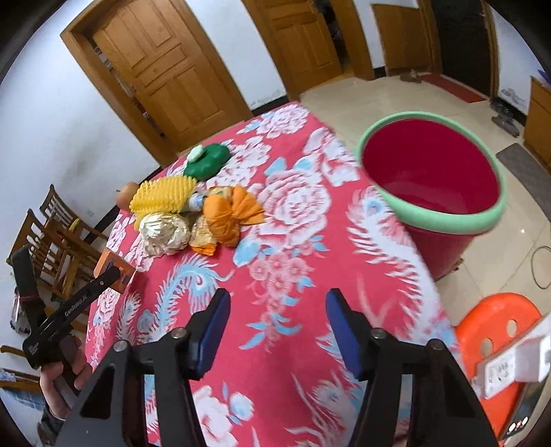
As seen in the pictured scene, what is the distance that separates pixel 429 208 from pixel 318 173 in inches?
13.62

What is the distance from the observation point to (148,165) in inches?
66.03

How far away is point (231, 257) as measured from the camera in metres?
0.23

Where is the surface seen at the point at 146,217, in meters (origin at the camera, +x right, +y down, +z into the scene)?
(-0.161, -0.026, 0.225)

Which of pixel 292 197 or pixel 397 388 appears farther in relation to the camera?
pixel 292 197

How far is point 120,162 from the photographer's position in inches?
60.08

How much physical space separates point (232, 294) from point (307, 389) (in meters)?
0.12

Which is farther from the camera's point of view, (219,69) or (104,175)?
(104,175)

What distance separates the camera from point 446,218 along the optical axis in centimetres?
15.9

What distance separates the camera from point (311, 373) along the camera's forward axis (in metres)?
0.14

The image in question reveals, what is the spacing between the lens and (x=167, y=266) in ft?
0.86

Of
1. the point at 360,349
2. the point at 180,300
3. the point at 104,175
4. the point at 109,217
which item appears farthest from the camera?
the point at 109,217

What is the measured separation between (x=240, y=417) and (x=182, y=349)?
0.419ft

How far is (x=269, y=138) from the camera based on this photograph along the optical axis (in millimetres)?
343

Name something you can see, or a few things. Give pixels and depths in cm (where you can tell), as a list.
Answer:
- orange plastic stool (496,326)
- box (112,263): 21.7 cm

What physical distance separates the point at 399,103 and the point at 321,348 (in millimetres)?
1783

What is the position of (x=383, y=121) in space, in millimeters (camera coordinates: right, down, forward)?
(180, -198, 281)

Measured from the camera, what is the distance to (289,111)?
382 millimetres
